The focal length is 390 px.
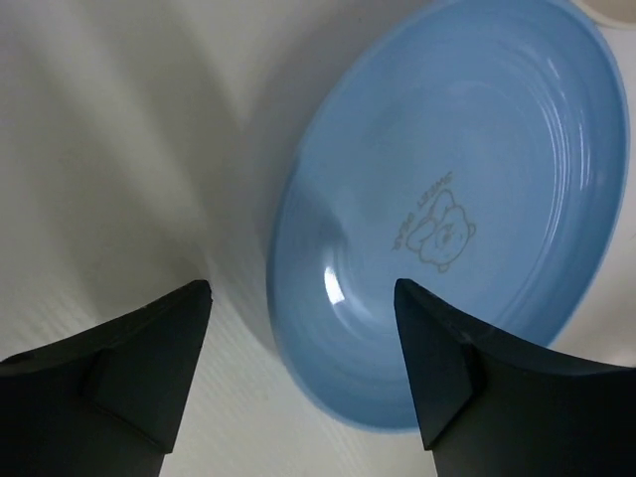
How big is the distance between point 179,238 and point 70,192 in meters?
0.037

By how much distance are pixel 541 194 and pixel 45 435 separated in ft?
0.763

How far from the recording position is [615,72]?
0.174m

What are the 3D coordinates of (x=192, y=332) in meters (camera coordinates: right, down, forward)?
(-0.043, 0.029, 0.129)

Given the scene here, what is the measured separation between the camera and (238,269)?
154 millimetres

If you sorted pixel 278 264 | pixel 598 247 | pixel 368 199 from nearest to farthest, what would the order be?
pixel 278 264
pixel 368 199
pixel 598 247

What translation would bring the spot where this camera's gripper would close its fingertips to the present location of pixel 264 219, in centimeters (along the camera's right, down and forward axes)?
(-1.6, -2.6, 0.3)

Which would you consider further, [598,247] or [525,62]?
[598,247]

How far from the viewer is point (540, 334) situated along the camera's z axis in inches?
8.86

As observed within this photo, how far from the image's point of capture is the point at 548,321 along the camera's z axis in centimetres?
22.6

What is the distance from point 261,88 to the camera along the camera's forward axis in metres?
0.136

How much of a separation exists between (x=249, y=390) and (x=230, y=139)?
111 millimetres

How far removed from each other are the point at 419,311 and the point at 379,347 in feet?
0.280

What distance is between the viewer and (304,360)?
0.163 metres

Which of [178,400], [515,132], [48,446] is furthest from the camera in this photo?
[515,132]

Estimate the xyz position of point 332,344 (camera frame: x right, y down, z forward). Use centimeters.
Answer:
(0.5, 4.6, 17.9)

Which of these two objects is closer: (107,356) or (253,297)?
(107,356)

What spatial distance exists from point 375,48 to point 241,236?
0.083 metres

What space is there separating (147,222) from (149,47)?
5.6cm

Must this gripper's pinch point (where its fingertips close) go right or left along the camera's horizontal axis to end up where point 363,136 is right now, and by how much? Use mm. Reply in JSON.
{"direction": "right", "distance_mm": 23}

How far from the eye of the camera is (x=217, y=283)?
0.153 m

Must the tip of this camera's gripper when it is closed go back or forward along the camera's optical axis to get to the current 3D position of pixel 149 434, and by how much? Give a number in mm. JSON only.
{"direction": "back", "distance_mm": 54}

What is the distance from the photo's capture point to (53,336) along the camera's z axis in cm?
13.3

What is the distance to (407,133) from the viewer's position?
0.162 metres

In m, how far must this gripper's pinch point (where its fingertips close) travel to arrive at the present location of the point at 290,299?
0.012

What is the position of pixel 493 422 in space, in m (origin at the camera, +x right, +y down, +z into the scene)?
(0.031, 0.032, 0.070)

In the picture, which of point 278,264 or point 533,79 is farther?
point 533,79
